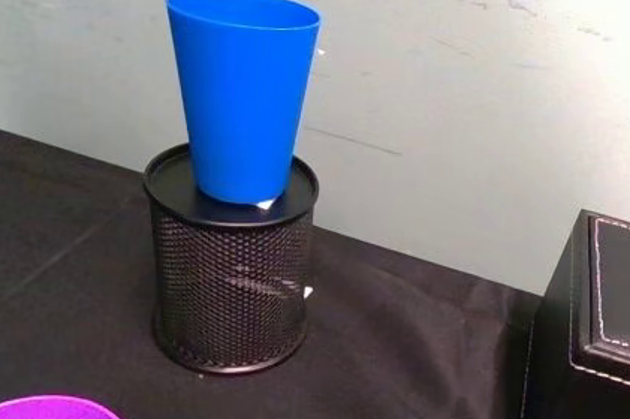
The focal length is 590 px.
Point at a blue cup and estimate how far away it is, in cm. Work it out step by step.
Pixel: (244, 44)
Endpoints: (180, 85), (301, 109)
Size in pixels = √((301 - 180)² + (109 - 85)²) = 123 px
Physical size ≈ 5.1 cm
Depth = focal length · physical size / size in pixels = 590 · 5.1 / 123 = 24.5 cm
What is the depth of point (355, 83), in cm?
65.5
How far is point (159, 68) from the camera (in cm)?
72.3
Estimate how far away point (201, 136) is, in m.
0.257
